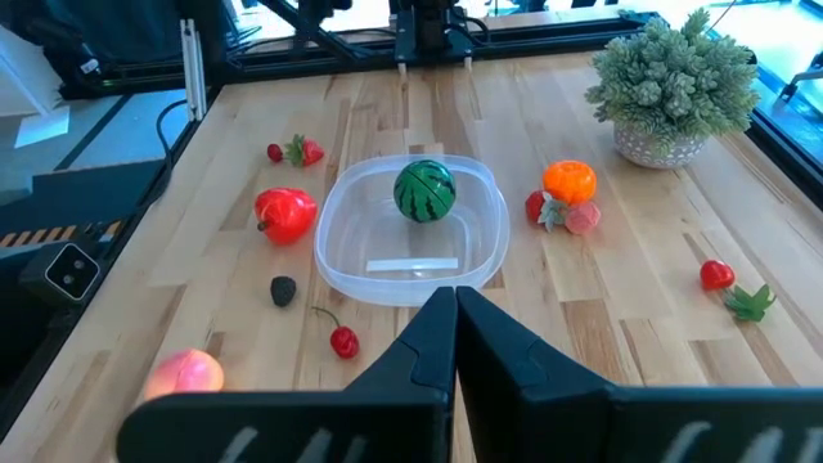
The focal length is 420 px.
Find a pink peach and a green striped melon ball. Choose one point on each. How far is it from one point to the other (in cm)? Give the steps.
Pink peach: at (189, 372), depth ≈ 30.5 cm
Green striped melon ball: at (425, 184), depth ≈ 38.8 cm
Offset across the image ≈ 22.9 cm
Depth offset = 38.8 − 30.5 = 8.3 cm
Total distance = √(offset across the image² + depth offset²) = √(22.9² + 8.3²) = 24.4 cm
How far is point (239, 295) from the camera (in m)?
0.401
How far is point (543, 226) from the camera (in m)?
0.431
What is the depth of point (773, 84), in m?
2.327
